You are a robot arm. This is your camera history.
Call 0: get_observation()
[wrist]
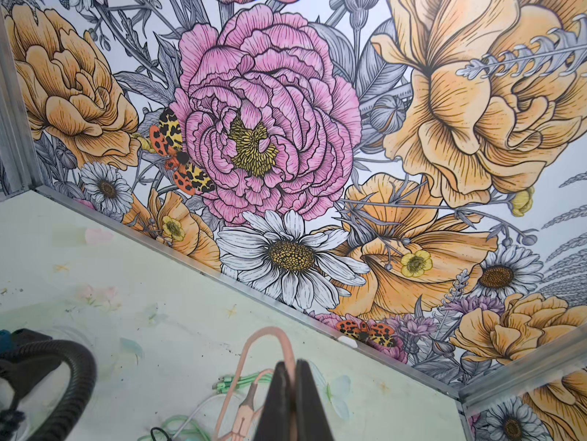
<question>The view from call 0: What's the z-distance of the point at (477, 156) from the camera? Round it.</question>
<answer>0.38 m</answer>
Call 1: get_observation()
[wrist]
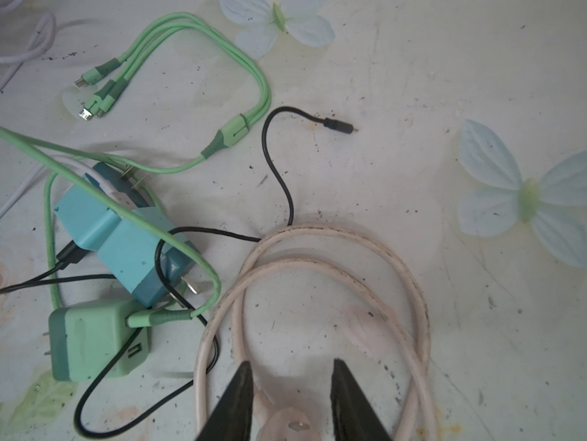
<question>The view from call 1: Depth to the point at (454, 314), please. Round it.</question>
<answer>0.16 m</answer>
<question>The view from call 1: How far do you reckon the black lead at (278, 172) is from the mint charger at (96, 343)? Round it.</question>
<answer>0.15 m</answer>
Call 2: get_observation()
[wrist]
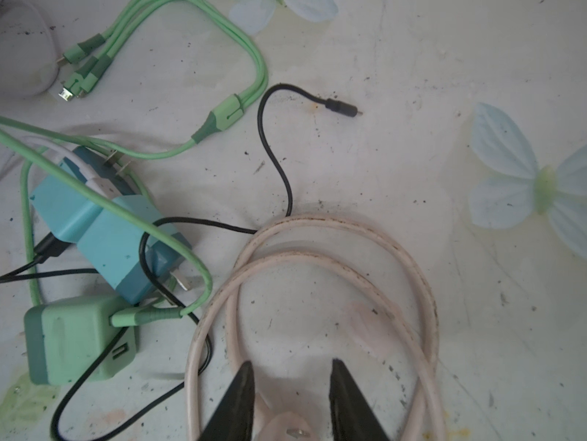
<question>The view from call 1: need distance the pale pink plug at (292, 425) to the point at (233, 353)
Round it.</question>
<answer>0.05 m</answer>
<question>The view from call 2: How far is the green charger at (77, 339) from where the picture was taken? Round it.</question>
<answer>0.13 m</answer>
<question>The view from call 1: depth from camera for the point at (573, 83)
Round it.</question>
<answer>0.19 m</answer>
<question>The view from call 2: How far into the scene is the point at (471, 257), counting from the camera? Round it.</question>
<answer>0.16 m</answer>
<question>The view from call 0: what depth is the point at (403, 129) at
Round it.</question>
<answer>0.39 m</answer>
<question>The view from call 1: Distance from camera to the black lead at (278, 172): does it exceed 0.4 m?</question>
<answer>no</answer>
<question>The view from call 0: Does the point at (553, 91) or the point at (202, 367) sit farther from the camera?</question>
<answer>the point at (202, 367)</answer>
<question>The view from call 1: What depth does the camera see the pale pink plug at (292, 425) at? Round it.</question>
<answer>0.13 m</answer>
